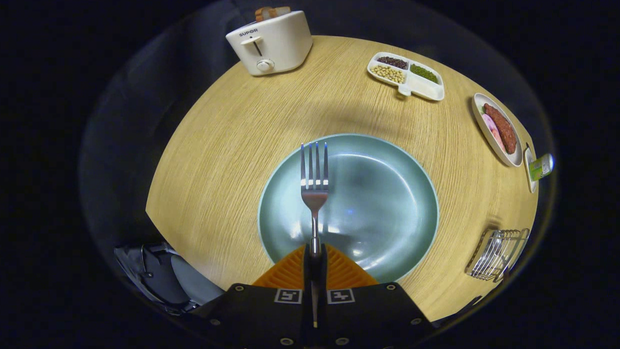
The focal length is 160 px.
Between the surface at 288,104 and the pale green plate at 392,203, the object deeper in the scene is the surface at 288,104.
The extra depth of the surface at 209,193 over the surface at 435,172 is 0.05 metres.
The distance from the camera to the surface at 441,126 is 0.20 metres.
